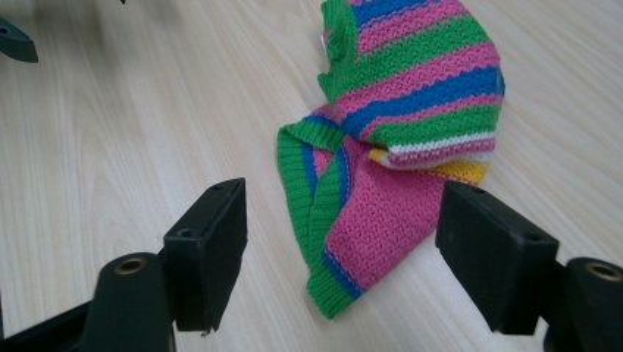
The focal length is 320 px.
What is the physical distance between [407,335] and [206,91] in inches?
8.35

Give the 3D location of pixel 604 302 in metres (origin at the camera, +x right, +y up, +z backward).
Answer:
(0.050, -0.022, -0.054)

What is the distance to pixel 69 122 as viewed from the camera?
0.24 meters

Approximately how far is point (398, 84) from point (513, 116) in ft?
0.33

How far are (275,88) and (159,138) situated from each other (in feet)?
0.30

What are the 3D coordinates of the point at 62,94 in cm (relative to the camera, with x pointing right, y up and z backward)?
(-19.8, 6.5, -25.3)

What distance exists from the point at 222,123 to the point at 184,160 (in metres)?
0.04

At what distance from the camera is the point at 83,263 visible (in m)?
0.20

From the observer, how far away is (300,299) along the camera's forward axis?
0.585 feet

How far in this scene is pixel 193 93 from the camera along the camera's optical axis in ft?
0.80

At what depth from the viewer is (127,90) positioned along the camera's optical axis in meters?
0.25

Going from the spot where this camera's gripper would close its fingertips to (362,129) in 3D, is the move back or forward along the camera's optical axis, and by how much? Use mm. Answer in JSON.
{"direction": "forward", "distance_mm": 59}

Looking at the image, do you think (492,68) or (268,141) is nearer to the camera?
(492,68)

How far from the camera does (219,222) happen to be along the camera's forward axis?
0.08m

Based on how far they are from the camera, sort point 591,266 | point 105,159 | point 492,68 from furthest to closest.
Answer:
point 105,159
point 492,68
point 591,266

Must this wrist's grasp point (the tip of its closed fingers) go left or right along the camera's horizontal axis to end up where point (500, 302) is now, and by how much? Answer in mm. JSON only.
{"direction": "right", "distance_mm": 34}

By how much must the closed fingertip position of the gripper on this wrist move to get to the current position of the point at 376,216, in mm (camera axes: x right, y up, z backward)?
(25, -14, -53)

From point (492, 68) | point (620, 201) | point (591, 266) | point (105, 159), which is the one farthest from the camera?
point (105, 159)

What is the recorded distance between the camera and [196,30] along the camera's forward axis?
272mm

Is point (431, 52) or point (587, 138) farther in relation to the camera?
point (587, 138)

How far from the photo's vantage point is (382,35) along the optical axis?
6.74 inches

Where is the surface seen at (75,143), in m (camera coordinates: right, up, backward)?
(-0.173, 0.024, -0.233)

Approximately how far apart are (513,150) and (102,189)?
0.28m

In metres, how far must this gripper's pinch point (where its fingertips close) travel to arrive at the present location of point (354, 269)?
0.07

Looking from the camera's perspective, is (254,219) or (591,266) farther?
(254,219)

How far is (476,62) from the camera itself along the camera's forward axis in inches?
6.59

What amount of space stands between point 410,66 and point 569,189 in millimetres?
126
